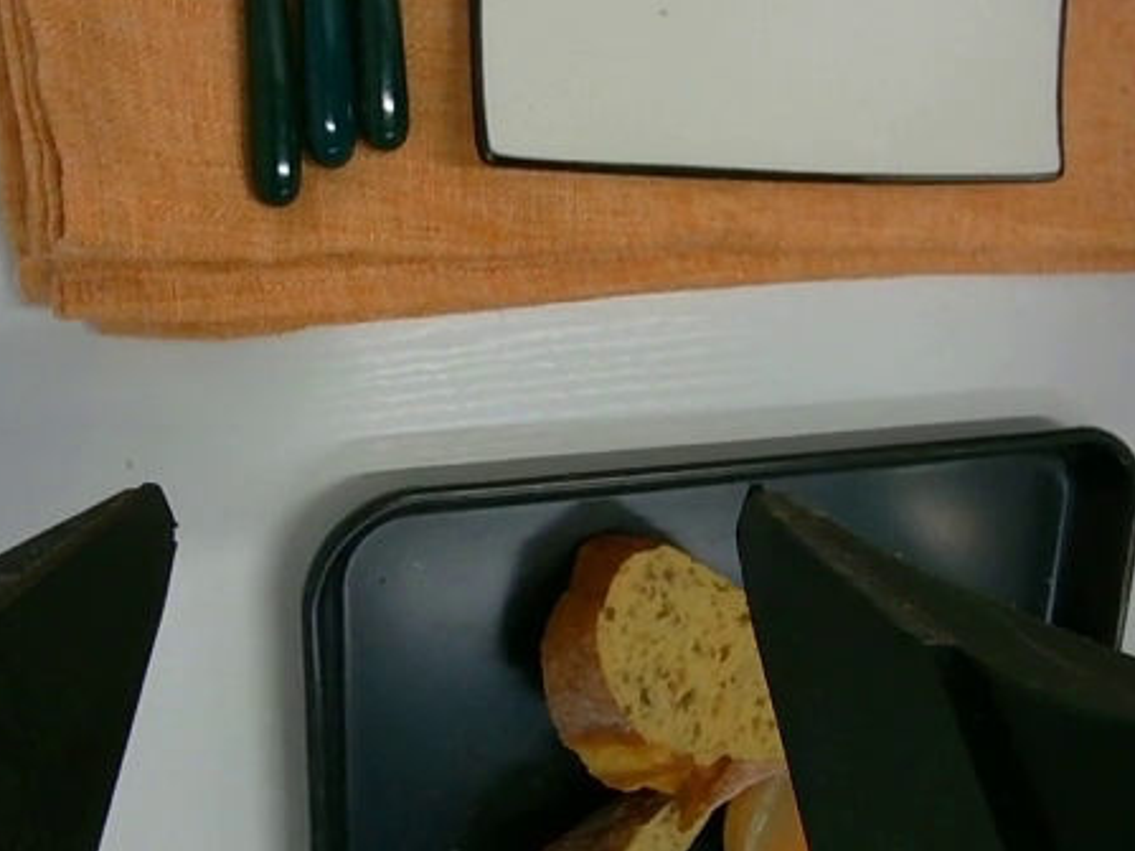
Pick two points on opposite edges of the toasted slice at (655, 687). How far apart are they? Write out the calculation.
Real span: about 9.1 cm
Opposite edges: (619, 538), (682, 795)
Apparent span = sqrt((682 - 619)^2 + (795 - 538)^2) = 265 px
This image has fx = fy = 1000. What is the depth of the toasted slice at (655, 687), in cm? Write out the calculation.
Depth = focal length * real span / apparent span = 1000 * 9.1 / 265 = 34.3 cm
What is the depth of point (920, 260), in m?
0.360
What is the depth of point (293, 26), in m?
0.276
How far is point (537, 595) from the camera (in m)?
0.352
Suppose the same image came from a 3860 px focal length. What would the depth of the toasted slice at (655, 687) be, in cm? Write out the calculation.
Depth = focal length * real span / apparent span = 3860 * 9.1 / 265 = 132.6 cm
